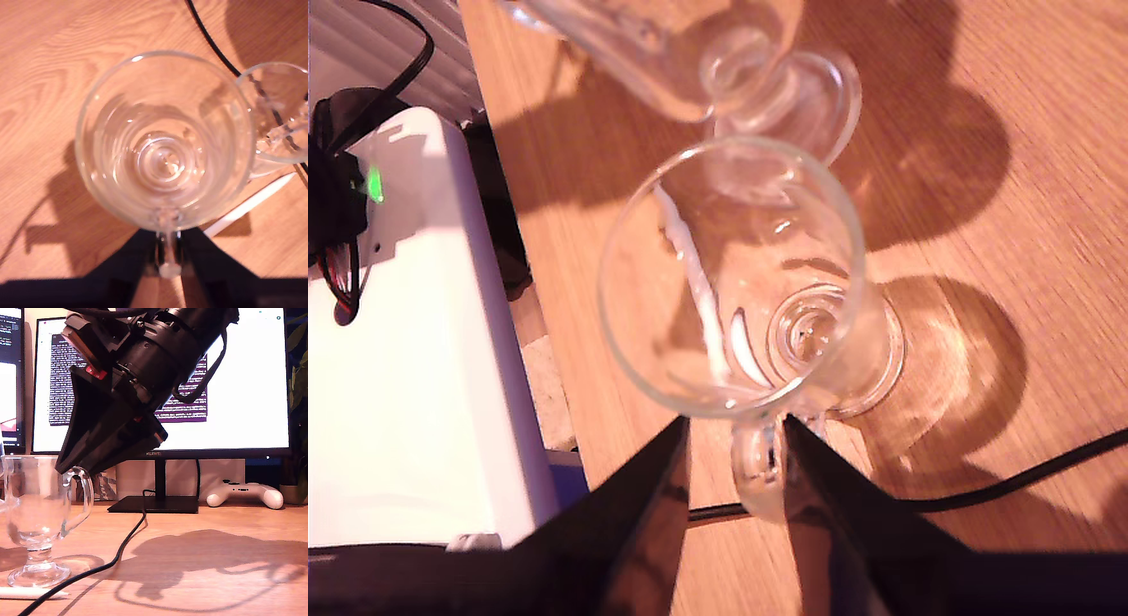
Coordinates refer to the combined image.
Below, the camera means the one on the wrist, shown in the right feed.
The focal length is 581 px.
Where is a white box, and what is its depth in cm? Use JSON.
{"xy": [425, 334], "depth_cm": 30.6}
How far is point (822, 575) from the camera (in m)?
0.097
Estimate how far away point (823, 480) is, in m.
0.098
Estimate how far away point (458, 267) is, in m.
0.310
